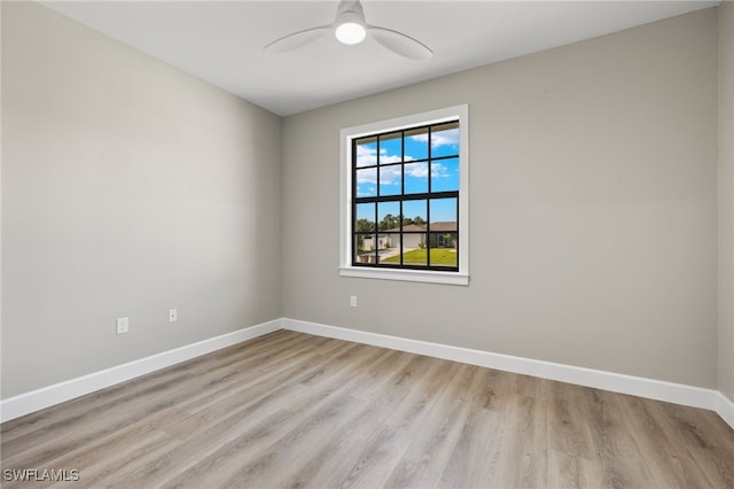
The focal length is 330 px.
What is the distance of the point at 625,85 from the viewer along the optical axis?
2389 millimetres

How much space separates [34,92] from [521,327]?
3889 millimetres

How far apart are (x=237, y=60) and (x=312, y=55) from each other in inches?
25.9

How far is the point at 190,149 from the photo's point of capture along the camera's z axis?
3.08 metres

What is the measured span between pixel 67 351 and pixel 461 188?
3.30 meters

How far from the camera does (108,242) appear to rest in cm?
249

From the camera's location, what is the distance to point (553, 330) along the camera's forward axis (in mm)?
2631

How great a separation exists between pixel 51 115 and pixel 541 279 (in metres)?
3.75

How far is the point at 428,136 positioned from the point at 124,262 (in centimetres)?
291

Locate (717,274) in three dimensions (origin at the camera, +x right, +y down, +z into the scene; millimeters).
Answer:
(2290, 199, 2143)

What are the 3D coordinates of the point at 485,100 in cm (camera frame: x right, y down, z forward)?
(105, -127, 289)

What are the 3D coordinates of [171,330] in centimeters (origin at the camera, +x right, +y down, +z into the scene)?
(-175, 76, 293)

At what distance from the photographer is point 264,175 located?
388 cm

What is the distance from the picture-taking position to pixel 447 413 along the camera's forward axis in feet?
6.93

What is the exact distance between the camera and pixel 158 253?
283cm

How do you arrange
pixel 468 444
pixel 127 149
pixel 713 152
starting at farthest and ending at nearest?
pixel 127 149
pixel 713 152
pixel 468 444

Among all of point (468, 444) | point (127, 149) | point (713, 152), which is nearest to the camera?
point (468, 444)

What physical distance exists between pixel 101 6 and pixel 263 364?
2.88 metres

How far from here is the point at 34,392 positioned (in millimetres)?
2119

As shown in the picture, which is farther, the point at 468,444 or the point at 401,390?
the point at 401,390

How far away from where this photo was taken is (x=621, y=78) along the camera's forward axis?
2.40 meters

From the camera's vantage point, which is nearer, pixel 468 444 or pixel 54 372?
pixel 468 444
